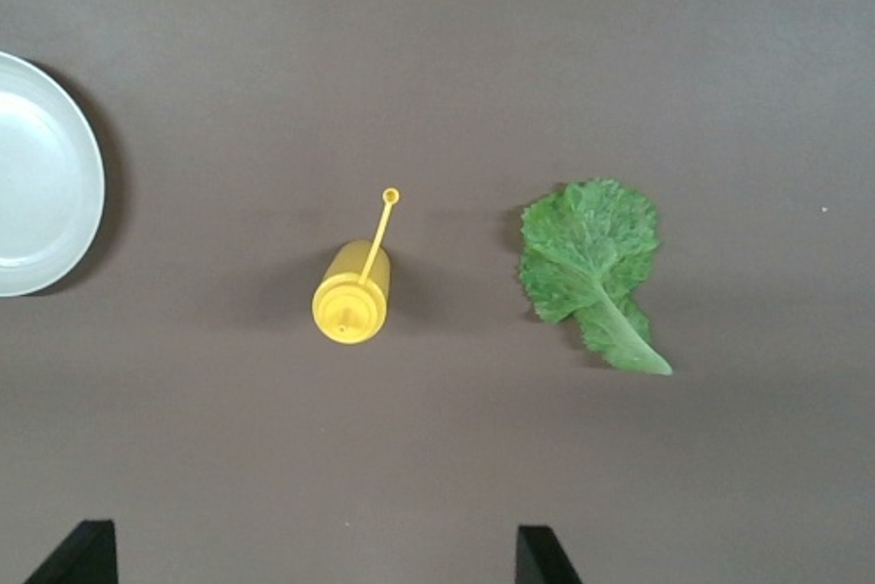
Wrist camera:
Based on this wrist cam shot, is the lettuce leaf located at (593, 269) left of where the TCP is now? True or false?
false
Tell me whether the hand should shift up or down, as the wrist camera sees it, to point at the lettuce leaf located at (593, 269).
up
